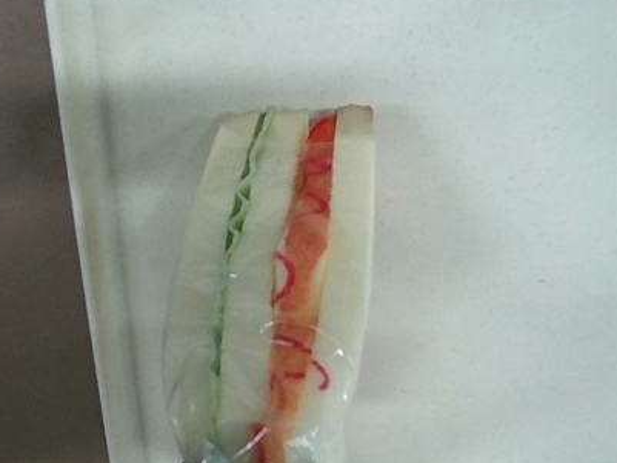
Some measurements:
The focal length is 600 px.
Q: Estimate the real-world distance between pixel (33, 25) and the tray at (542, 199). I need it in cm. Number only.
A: 17.7
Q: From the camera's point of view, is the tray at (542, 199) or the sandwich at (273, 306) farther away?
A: tray
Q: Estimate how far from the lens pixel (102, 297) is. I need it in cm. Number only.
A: 22.0
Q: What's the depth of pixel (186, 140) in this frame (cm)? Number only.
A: 20.1
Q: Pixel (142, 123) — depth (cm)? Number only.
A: 19.9
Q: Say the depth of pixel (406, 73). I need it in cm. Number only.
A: 19.4
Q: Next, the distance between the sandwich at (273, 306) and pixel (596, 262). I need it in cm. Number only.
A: 13.5
